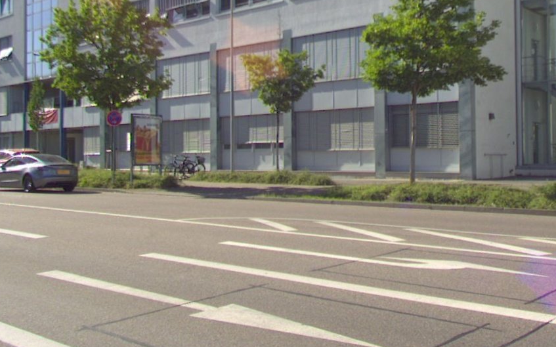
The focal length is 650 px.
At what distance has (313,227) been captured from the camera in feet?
39.5

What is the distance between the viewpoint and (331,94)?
29.7 metres

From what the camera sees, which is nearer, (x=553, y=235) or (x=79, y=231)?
(x=553, y=235)

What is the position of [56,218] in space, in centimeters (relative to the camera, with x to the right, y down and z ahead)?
(-492, 96, 1504)

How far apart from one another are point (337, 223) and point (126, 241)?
4103mm

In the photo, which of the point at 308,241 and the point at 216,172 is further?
the point at 216,172

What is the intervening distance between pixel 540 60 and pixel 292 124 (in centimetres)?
1210

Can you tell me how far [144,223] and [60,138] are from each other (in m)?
41.4

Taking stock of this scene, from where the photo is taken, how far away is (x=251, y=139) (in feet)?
110

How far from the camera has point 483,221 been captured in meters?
13.6

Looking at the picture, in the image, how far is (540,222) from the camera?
528 inches

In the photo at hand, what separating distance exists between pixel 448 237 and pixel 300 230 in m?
2.65

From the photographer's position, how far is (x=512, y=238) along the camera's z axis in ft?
33.6

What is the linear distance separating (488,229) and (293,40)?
20887 mm

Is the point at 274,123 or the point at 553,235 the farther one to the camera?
the point at 274,123

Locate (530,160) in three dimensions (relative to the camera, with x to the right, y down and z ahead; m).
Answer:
(11.42, -0.57, 28.97)

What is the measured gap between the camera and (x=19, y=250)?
34.0 ft

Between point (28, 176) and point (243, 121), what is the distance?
11.8m

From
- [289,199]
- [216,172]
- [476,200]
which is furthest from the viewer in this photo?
[216,172]

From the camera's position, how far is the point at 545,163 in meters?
30.3

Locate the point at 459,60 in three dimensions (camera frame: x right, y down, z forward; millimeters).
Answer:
(4659, -2829, 16444)

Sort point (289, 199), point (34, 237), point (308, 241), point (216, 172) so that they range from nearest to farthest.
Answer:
point (308, 241) → point (34, 237) → point (289, 199) → point (216, 172)

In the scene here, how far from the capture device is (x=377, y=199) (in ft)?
60.1
